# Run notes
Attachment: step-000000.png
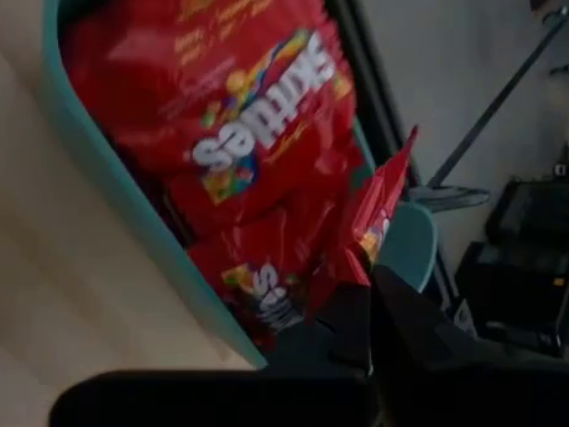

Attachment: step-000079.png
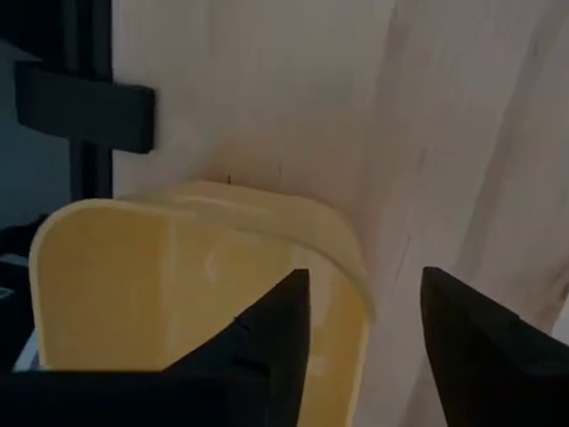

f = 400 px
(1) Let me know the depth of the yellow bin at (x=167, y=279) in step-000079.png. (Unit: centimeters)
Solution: Approx. 17.9 cm
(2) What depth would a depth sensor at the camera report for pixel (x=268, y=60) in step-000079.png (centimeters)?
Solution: Approx. 14.2 cm
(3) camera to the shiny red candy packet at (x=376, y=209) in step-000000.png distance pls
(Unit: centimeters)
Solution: Approx. 11.3 cm
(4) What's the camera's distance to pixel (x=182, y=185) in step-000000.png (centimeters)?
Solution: Approx. 12.1 cm
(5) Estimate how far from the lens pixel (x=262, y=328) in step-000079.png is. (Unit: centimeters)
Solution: Approx. 7.1 cm
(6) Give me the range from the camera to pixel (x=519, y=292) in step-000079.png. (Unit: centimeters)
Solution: Approx. 14.8 cm
